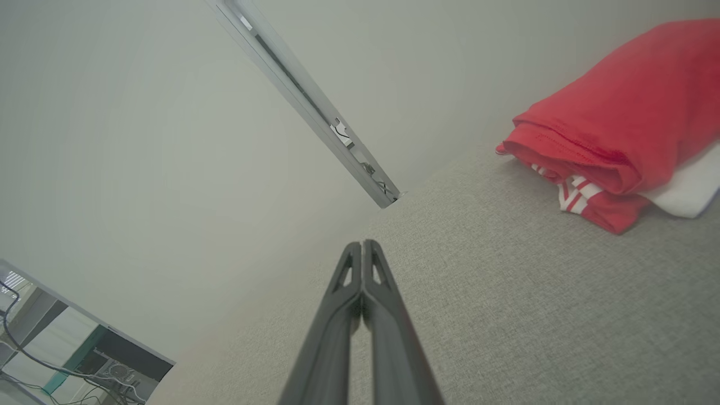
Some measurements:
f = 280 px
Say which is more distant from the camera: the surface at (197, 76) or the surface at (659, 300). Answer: the surface at (197, 76)
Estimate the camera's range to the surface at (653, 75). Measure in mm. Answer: 205 millimeters
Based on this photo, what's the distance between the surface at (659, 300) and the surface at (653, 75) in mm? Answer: 183 millimeters
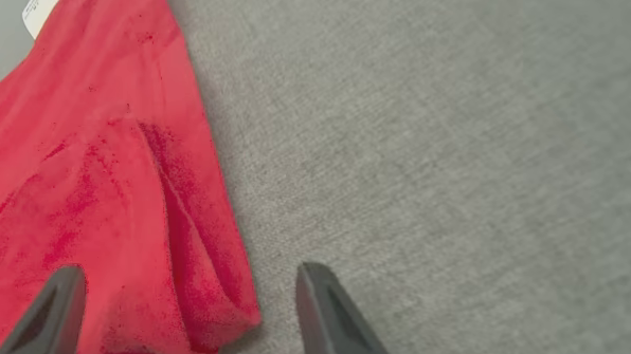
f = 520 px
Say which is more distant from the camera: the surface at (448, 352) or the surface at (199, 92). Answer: the surface at (199, 92)
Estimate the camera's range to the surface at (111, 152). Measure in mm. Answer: 152 millimeters
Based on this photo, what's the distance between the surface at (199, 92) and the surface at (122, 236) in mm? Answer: 57 millimeters
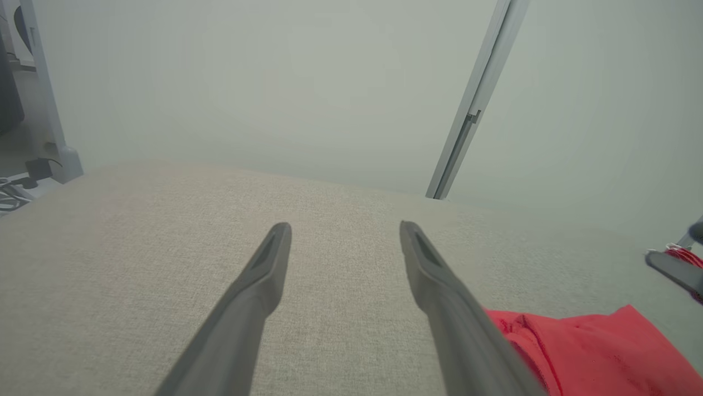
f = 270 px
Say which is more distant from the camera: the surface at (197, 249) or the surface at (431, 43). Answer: the surface at (431, 43)
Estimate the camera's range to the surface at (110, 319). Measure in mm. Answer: 180 millimeters
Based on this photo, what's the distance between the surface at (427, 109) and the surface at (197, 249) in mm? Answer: 619 millimeters
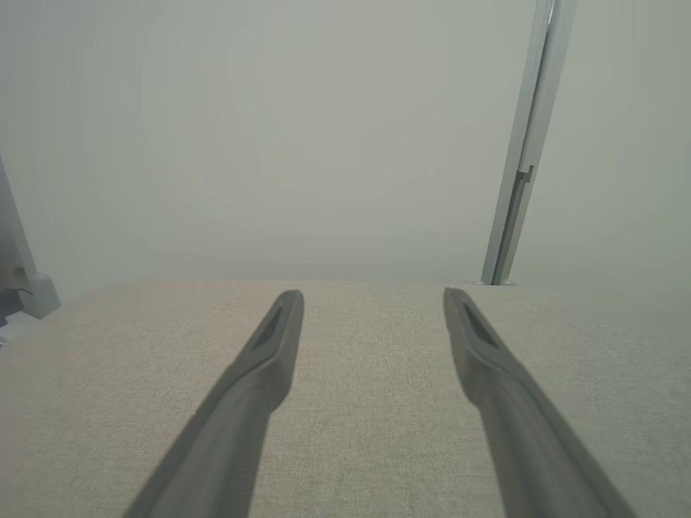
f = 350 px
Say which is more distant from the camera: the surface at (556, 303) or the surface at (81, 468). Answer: the surface at (556, 303)
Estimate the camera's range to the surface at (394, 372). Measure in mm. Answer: 297 millimeters
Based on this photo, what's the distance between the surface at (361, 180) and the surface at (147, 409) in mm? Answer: 544 millimeters
